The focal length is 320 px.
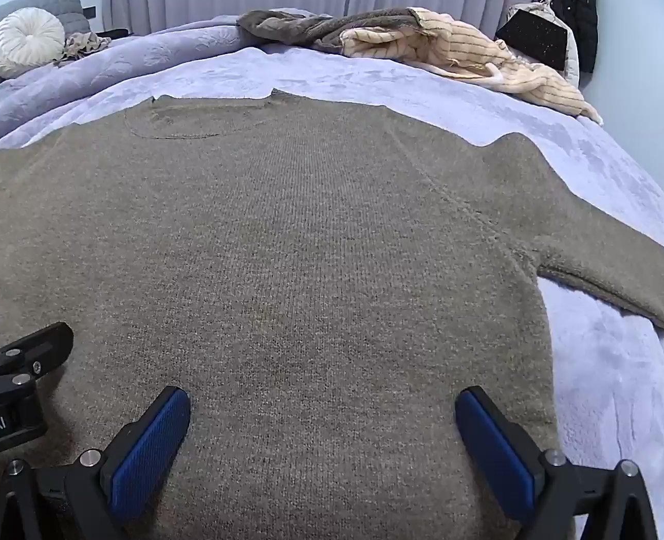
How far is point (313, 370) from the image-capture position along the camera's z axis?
0.101 meters

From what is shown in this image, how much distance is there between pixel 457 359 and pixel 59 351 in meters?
0.159

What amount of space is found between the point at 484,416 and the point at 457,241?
0.294 feet

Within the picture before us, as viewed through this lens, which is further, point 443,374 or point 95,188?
point 95,188

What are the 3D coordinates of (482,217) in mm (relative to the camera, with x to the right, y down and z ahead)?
(83, -30, 160)

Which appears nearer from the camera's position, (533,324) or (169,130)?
(533,324)

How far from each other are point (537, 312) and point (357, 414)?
0.298ft

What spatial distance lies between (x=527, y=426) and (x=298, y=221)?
0.133 meters

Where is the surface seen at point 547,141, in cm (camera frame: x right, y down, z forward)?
(27.6, -17.3, 31.6)

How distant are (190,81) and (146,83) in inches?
3.48

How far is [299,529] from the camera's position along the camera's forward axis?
6.5cm

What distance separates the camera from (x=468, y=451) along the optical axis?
83 mm

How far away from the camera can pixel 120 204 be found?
0.158 metres

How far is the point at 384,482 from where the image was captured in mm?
76

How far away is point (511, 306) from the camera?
0.121 meters

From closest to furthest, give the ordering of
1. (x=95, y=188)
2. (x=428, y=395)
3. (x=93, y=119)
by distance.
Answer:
1. (x=428, y=395)
2. (x=95, y=188)
3. (x=93, y=119)

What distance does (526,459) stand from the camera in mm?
58

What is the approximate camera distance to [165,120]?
240 millimetres

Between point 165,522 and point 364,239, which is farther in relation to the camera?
point 364,239

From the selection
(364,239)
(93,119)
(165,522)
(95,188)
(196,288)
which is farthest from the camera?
(93,119)

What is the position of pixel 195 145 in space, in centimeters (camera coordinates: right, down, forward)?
(-10.0, -9.6, 20.9)

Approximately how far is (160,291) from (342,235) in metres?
0.085

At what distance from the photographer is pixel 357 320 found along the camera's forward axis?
11.6cm
